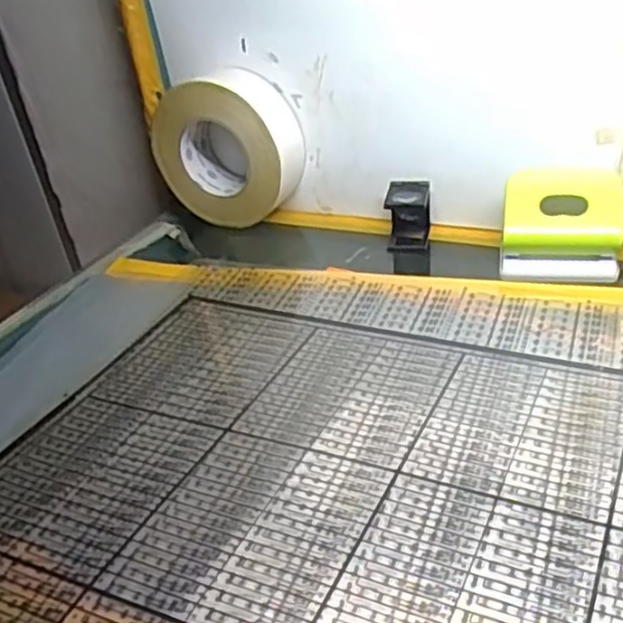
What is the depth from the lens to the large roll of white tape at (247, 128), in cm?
70.2
